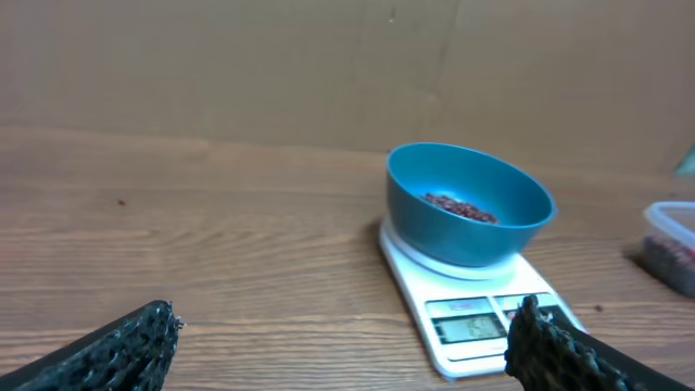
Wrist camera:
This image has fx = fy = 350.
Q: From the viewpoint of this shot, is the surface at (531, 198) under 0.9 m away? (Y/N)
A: Y.
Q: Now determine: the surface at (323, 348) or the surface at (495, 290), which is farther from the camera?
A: surface at (495, 290)
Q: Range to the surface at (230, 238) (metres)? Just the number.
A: 0.373
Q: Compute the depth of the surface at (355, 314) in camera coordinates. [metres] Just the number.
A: 0.313
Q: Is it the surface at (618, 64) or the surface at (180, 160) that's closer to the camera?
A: surface at (180, 160)
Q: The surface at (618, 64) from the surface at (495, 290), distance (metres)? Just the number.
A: 0.586
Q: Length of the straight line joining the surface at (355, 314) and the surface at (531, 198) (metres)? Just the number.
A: 0.223
